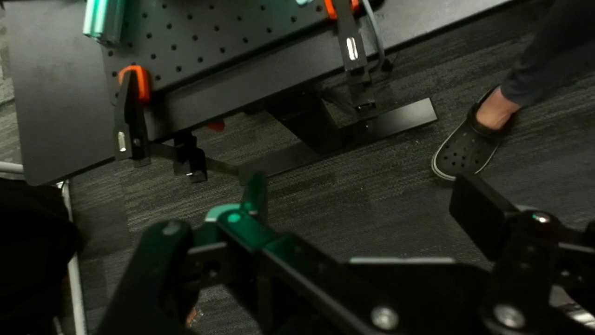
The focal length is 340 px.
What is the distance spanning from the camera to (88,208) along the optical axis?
1449mm

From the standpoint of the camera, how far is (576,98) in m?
0.97

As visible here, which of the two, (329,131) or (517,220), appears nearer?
(517,220)

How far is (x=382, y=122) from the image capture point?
1.04m

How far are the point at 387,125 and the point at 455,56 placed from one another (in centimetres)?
32.7

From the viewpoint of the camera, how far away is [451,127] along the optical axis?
1069mm

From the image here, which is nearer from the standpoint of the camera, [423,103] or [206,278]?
[206,278]

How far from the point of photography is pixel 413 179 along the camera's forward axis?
109.3cm

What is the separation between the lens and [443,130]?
107.6 centimetres

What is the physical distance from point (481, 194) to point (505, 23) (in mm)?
1170

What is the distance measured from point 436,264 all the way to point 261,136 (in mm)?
1185

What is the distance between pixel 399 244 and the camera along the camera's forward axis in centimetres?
108.4

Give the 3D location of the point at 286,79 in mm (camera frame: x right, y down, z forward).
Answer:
(-16, -110, 425)

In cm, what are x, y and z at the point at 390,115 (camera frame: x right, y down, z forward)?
(27.8, -16.2, 103.3)

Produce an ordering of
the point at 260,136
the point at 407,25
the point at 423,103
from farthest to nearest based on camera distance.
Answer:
the point at 260,136 → the point at 423,103 → the point at 407,25

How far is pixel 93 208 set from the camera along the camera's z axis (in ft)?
4.74

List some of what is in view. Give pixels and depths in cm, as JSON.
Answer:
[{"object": "black table", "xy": [222, 104], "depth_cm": 44.5}]

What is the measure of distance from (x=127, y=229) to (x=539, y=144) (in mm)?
1477
